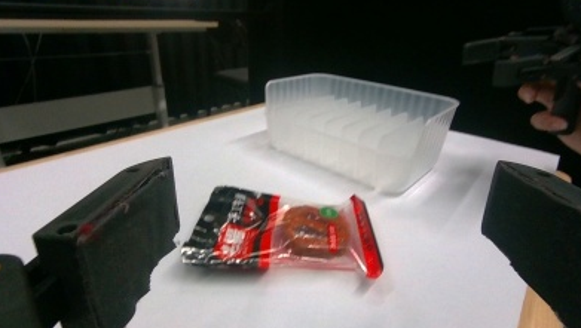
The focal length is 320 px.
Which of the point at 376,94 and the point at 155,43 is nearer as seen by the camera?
the point at 376,94

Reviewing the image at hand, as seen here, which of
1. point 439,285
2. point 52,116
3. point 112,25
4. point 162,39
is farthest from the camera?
point 162,39

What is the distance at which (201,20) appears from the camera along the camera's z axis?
51.53 inches

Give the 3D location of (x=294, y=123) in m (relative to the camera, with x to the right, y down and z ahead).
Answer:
(0.006, -0.052, 0.419)

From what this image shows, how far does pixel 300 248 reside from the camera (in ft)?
0.840

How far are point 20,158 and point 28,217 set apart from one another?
1935 mm

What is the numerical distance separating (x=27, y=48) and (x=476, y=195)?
1.942m

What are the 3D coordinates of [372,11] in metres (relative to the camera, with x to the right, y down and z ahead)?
(0.206, -0.385, 0.798)

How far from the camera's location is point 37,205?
327mm

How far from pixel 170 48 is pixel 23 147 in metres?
1.094

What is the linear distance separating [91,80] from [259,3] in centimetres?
101.1

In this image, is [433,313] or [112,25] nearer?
[433,313]

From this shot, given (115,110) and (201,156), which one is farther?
(115,110)

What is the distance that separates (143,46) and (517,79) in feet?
6.606

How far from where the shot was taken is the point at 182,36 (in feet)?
7.757

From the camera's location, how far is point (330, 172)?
412 millimetres

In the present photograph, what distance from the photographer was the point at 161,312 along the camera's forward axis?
8.62 inches

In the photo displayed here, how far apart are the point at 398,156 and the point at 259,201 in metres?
0.151

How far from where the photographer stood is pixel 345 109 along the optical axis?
0.460 metres

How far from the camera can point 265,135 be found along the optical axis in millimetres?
520

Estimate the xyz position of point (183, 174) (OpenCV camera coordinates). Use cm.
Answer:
(-13.0, 1.3, 39.6)

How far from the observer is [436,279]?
0.251m

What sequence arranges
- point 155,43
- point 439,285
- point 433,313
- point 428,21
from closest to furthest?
point 433,313 → point 439,285 → point 428,21 → point 155,43
